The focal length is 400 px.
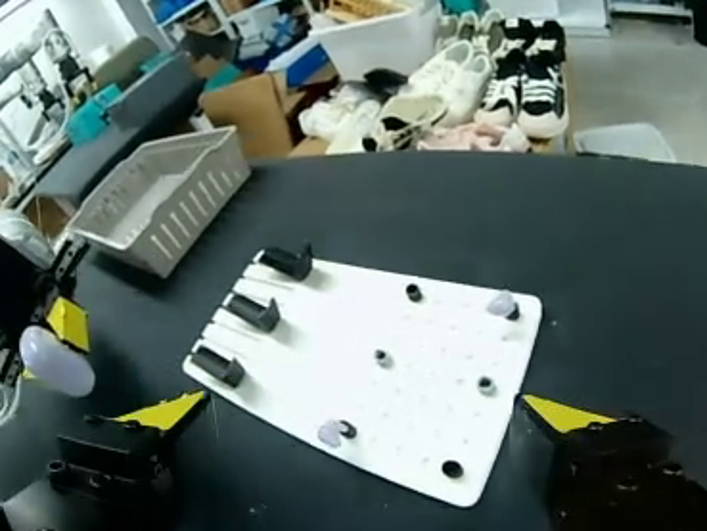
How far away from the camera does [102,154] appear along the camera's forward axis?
1307 mm

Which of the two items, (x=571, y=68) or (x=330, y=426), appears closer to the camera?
(x=330, y=426)

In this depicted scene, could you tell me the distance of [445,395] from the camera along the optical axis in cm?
26.0

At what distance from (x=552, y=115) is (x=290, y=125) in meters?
1.174

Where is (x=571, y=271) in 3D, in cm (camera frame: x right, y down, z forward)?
(17.3, 0.6, 28.8)

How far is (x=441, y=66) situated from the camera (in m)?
0.920

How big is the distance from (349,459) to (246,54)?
12.405 feet

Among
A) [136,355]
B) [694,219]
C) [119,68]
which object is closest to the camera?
[694,219]

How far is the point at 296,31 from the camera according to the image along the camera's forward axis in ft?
10.296

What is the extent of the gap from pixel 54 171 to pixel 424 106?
206.7 cm

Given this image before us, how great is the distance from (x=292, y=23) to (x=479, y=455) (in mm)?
3758

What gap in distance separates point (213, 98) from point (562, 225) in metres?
1.655

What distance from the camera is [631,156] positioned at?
1.236m

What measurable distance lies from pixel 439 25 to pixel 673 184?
1.070 meters

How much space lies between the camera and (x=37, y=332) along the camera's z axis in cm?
17.7

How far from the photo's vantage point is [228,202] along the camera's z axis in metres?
0.571

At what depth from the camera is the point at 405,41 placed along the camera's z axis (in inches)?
42.39

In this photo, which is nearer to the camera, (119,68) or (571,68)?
(571,68)

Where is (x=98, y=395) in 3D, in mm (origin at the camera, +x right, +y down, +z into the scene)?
(-315, 163, 410)

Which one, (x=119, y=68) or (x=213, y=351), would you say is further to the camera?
(x=119, y=68)

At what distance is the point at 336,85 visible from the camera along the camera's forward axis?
78.24 inches

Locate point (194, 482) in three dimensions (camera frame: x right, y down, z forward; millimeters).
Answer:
(-137, 187, 293)

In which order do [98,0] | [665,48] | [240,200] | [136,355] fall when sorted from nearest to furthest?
1. [136,355]
2. [240,200]
3. [665,48]
4. [98,0]
